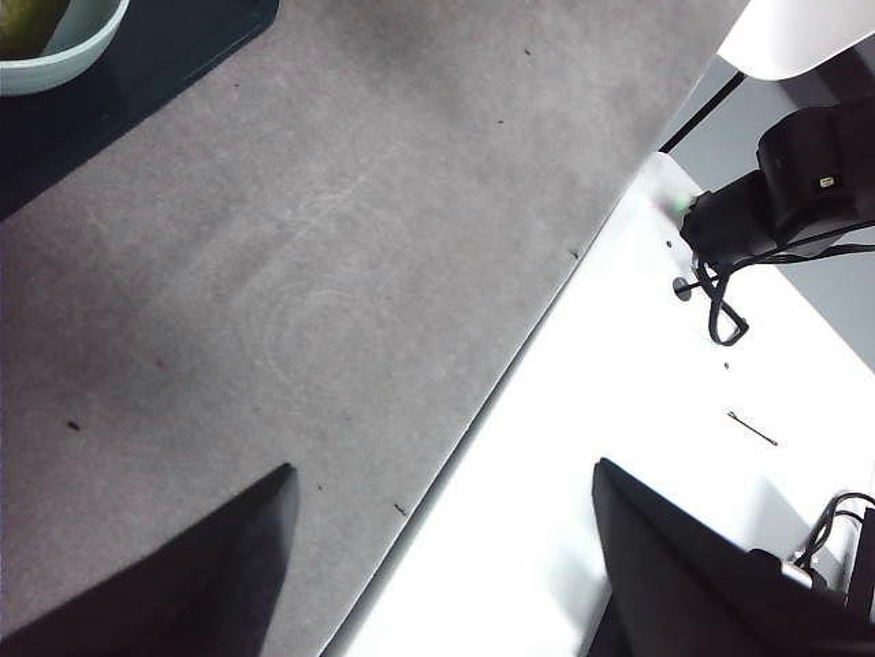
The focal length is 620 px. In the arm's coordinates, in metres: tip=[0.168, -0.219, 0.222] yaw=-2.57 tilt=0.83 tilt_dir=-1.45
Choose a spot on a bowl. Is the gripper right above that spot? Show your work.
Bowl: at (69, 56)
Spot straight below the gripper: (264, 533)
Gap right in the image ≈ -0.110 m
Gap up in the image ≈ 0.182 m
Image right, in the arm's axes = (cos(yaw), sin(yaw)) = (cos(-2.57), sin(-2.57)) = (-0.841, -0.541)
Image up, in the arm's axes = (-sin(yaw), cos(yaw)) = (0.541, -0.841)
Move = gap right × image right + gap up × image up = -0.110 × (-0.841, -0.541) + 0.182 × (0.541, -0.841) = (0.191, -0.094) m
New position = tip + move = (0.168, -0.219) + (0.191, -0.094) = (0.359, -0.313) m
Distance to move = √(0.191² + (-0.094)²) = 0.213 m
Lined up (within 0.02 m)? 0.213 ≥ 0.02, so no
